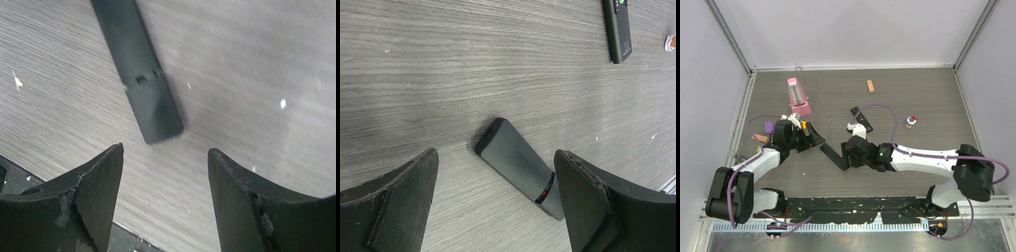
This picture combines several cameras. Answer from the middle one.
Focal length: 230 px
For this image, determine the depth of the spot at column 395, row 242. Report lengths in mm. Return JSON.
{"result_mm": 84}
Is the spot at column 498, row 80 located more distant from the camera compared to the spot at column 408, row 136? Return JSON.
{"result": true}
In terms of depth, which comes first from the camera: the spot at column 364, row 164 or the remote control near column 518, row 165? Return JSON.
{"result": "spot at column 364, row 164"}
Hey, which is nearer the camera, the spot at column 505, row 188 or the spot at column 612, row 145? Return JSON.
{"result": "spot at column 505, row 188"}
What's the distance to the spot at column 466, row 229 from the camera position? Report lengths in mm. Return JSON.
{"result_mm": 196}
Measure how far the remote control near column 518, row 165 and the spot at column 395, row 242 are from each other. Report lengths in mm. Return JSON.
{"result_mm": 130}
